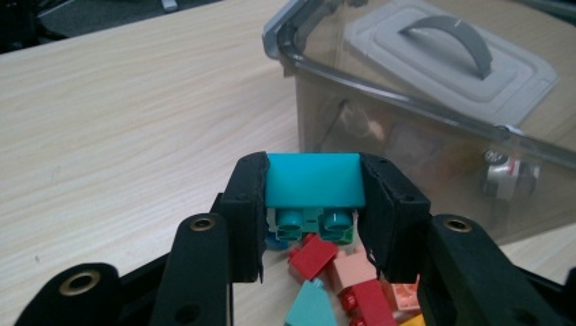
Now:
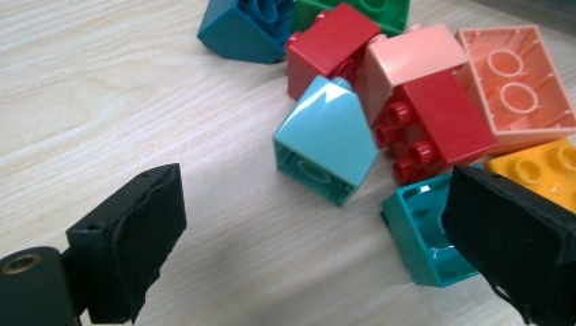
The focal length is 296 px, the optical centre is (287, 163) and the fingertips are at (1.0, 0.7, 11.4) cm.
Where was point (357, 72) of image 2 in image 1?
[328, 270]
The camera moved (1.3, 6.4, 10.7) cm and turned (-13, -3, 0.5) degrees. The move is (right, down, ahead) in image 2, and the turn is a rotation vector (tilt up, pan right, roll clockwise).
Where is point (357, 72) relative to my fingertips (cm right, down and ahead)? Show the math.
In image 1: (328, 270)
Lens distortion: small
With the camera's turn undone = (328, 270) rotated by (13, 3, -0.5) degrees = (342, 199)
Shift in y = 199 - 72 = 127 px
Pixels from centre = 199 - 163 = 36 px
Depth = (focal length * move down - pixels from centre * move ahead) / shift = (296 * 6.4 - 36 * 10.7) / 127 = (1894.4 - 385.2) / 127 = 1509.2 / 127 = 11.9 cm
Right of the camera = (x - centre x) * depth / focal length = (357 - 287) * 11.9 / 296 = 2.8 cm
Down from the camera = (y - centre y) * depth / focal length = (72 - 163) * 11.9 / 296 = -3.7 cm
From the fingertips = (right, down, depth) - fingertips = (2.8, -3.7, 11.9) - (1.0, 0.7, 11.4) = (1.8, -4.4, 0.5) cm
Between the fingers? no
